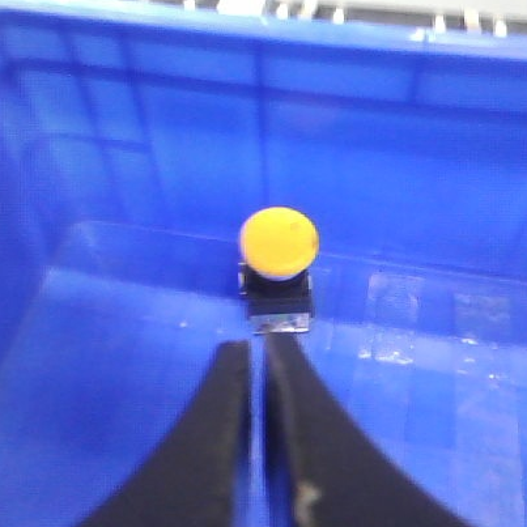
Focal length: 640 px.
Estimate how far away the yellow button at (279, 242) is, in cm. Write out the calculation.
Physical size: about 3.6 cm
Endpoints: (239, 242), (318, 242)
Size in pixels = 318 - 239 = 79 px
Depth = focal length * physical size / size in pixels = 640 * 3.6 / 79 = 29.2 cm
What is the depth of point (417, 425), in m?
0.316
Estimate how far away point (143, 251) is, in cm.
38.4
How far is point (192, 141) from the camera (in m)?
0.325
